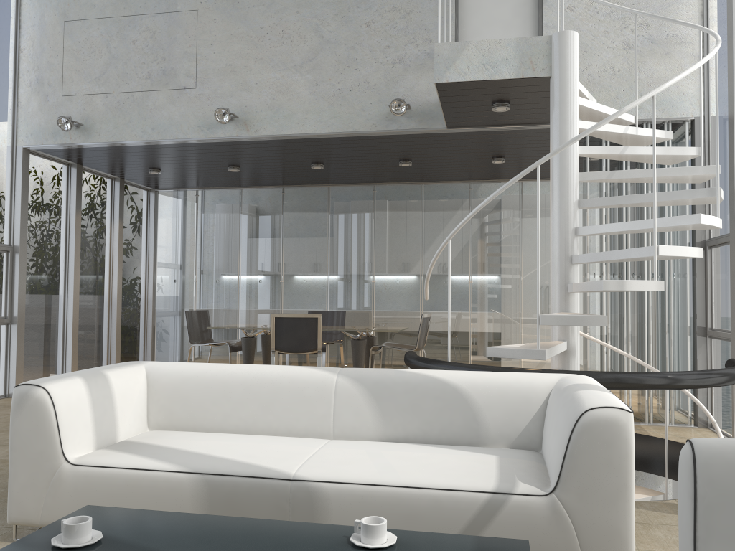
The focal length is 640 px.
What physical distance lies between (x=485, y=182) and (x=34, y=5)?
18.9 feet

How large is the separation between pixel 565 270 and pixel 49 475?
11.1 feet

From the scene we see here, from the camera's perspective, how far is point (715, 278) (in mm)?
5358

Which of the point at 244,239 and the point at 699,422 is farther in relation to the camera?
the point at 244,239

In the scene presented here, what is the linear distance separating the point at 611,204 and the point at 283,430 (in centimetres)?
270

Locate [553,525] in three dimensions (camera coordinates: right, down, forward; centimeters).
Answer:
(68, 91, 232)

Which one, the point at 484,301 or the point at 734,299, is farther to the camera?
the point at 484,301

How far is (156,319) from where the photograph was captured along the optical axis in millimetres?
9507

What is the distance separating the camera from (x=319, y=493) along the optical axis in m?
2.50

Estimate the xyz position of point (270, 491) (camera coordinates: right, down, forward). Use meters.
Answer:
(-0.39, 0.86, 2.54)

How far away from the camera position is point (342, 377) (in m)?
3.27

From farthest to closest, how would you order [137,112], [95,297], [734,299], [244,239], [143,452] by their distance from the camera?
[244,239], [95,297], [137,112], [734,299], [143,452]

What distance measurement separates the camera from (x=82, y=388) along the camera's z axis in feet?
9.72

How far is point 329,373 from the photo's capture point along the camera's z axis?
10.9 feet

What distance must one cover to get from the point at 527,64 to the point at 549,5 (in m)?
1.62

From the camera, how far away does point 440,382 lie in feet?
10.4

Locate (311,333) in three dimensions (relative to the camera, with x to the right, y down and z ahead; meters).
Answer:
(-0.59, 0.62, 6.80)

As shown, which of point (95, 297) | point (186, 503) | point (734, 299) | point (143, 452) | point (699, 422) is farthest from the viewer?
point (95, 297)

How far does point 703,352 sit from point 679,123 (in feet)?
6.76

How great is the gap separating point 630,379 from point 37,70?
6.65 meters

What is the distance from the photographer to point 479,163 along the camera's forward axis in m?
7.50

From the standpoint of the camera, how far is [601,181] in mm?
4556
